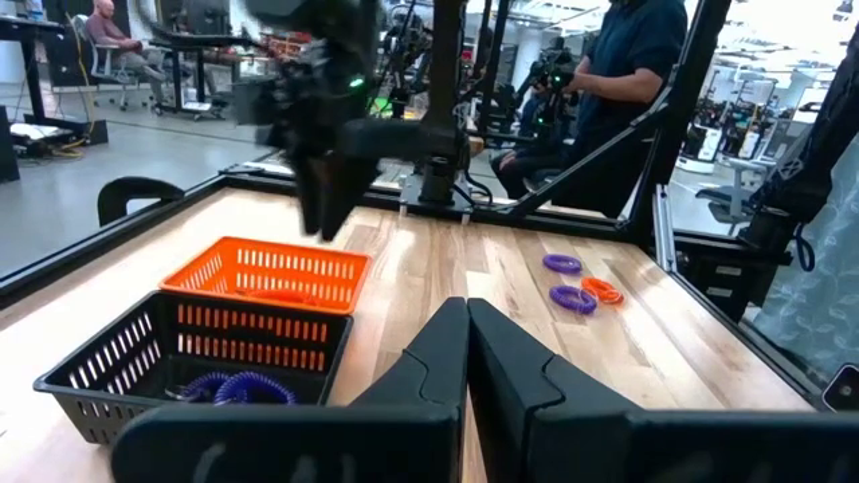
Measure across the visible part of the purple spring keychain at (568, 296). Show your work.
True size ≈ 5.6 cm
Opposite edges: (552, 288), (594, 309)
Apparent size = √((594 − 552)² + (309 − 288)²) = 47 px
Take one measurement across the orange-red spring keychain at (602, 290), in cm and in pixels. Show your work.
True size ≈ 5.8 cm
Opposite edges: (583, 278), (620, 302)
Apparent size = √((620 − 583)² + (302 − 278)²) = 44 px
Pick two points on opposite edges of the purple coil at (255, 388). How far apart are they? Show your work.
True size ≈ 4.4 cm
Opposite edges: (220, 388), (286, 388)
Apparent size = 286 − 220 = 66 px
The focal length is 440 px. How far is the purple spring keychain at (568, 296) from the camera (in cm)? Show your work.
Depth = focal length × true size ÷ apparent size = 440 × 5.6 ÷ 47 = 52.4 cm
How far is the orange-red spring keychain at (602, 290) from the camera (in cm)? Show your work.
Depth = focal length × true size ÷ apparent size = 440 × 5.8 ÷ 44 = 58.0 cm
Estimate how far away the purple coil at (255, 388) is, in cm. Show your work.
Depth = focal length × true size ÷ apparent size = 440 × 4.4 ÷ 66 = 29.3 cm
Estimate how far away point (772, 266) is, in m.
0.716
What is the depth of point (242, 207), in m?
0.680
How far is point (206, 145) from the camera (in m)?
3.451
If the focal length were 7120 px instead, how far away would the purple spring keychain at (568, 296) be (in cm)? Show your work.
Depth = focal length × true size ÷ apparent size = 7120 × 5.6 ÷ 47 = 848.3 cm
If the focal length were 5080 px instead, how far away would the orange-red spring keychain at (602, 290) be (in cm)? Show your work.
Depth = focal length × true size ÷ apparent size = 5080 × 5.8 ÷ 44 = 669.6 cm
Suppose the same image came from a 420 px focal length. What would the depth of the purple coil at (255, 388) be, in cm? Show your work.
Depth = focal length × true size ÷ apparent size = 420 × 4.4 ÷ 66 = 28.0 cm
